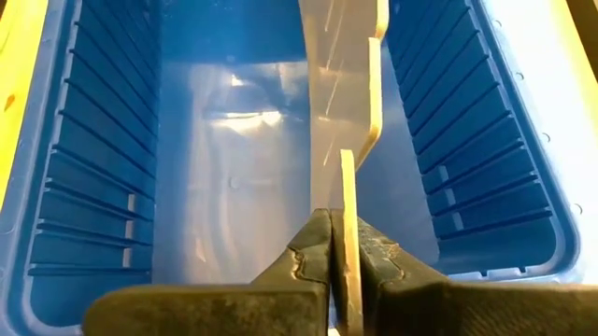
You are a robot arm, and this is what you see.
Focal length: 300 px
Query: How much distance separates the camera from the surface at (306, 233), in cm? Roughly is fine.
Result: 8 cm
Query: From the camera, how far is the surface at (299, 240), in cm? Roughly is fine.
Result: 8 cm
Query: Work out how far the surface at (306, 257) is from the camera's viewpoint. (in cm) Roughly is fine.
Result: 7 cm
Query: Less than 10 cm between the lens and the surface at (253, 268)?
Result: nope
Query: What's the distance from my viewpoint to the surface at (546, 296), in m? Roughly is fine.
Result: 0.03 m
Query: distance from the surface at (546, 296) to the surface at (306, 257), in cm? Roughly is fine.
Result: 4 cm
